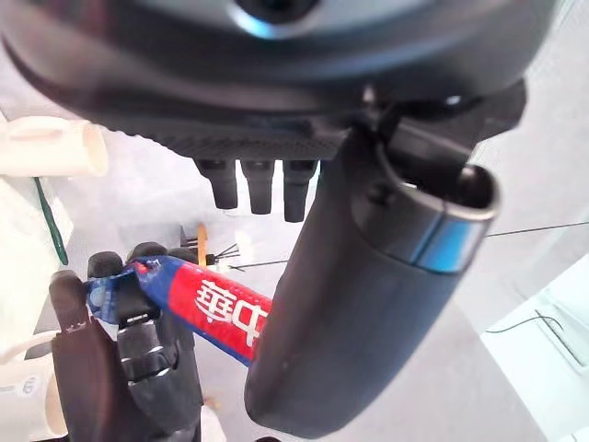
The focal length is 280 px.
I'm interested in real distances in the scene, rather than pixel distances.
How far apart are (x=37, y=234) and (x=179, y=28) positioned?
521 millimetres

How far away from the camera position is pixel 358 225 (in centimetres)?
5.2

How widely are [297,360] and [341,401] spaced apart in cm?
1.9

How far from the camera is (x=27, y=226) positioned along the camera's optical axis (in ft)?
1.287

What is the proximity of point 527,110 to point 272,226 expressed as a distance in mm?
695

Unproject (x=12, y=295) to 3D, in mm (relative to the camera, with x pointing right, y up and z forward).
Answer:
(-362, -83, 352)

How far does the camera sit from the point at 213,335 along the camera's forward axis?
0.134 meters

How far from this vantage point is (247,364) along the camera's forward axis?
0.422 ft

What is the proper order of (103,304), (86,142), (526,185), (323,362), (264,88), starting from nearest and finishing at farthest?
1. (264,88)
2. (323,362)
3. (103,304)
4. (86,142)
5. (526,185)

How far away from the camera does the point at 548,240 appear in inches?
43.53

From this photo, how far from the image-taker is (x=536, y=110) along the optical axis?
684 millimetres

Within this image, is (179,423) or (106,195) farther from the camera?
(106,195)

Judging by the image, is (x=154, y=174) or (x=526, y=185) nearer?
(x=154, y=174)

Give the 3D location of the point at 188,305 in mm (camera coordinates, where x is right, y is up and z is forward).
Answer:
(-54, -38, 141)

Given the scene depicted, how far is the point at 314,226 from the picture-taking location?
0.063m

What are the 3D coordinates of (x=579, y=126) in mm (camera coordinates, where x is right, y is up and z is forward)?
(793, 289, 749)

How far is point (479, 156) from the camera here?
759 millimetres

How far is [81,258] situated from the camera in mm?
538

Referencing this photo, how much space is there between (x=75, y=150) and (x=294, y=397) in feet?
1.364

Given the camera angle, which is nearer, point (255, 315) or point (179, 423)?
point (255, 315)

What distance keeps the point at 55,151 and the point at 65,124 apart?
0.228 feet

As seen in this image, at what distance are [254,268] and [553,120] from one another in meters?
0.879

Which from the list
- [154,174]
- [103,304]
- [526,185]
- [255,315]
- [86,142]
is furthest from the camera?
[526,185]
